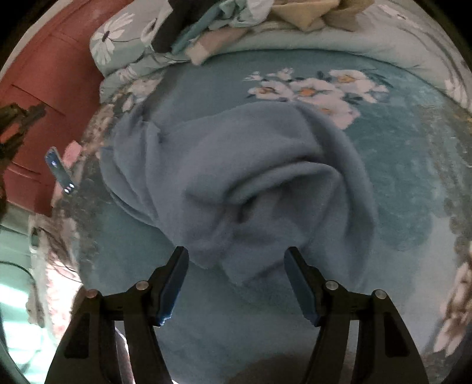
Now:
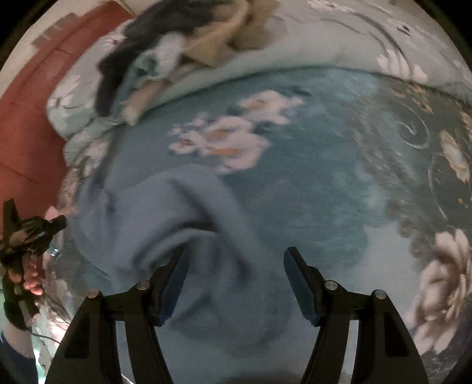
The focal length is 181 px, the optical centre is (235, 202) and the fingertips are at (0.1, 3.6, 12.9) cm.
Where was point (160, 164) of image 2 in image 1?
[234, 104]
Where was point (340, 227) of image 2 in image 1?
[414, 207]
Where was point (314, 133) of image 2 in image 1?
[396, 120]
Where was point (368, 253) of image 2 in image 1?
[429, 237]
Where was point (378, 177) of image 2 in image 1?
[441, 176]
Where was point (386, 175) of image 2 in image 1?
[446, 177]
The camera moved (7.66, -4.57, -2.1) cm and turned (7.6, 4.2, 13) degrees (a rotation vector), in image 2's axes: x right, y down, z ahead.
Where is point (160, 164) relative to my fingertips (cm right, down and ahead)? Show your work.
Match in image 1: (234, 104)
Lens distortion: too large to triangulate
Estimated depth ~ 28.7 cm
Right of the camera ~ -12.9 cm
Down from the camera ~ -6.6 cm
From the fingertips = (right, down, depth) - fingertips = (-12.9, -6.6, 28.7) - (0.1, 3.6, 12.9) = (-13.0, -10.2, 15.8) cm
Would the fingertips close on that exact spot? no
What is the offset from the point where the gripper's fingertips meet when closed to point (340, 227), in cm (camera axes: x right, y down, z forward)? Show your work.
Match in image 1: (414, 207)
Lens distortion: too large to triangulate
Estimated depth ~ 15.7 cm
Right of the camera ~ 10.5 cm
Down from the camera ~ 2.5 cm
From the fingertips = (right, down, depth) - fingertips = (10.5, 2.5, 15.7) - (0.1, 3.6, 12.9) = (10.4, -1.1, 2.8) cm
Would the fingertips close on that exact spot? no
